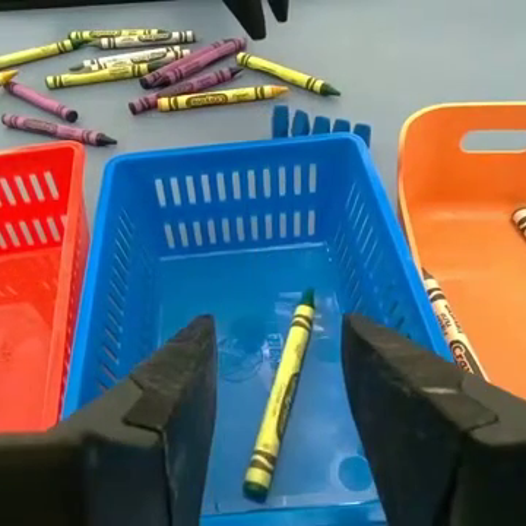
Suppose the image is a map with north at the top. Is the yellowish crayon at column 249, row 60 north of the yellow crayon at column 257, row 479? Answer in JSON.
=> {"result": "yes"}
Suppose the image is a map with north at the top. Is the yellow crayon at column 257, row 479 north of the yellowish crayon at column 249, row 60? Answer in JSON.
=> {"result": "no"}
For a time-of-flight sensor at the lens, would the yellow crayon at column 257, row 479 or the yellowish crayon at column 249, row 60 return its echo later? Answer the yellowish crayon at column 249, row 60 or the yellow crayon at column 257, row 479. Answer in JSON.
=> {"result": "the yellowish crayon"}
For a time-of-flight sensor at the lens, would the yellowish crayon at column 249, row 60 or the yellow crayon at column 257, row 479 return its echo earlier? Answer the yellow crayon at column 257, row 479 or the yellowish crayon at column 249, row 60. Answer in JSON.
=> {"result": "the yellow crayon"}
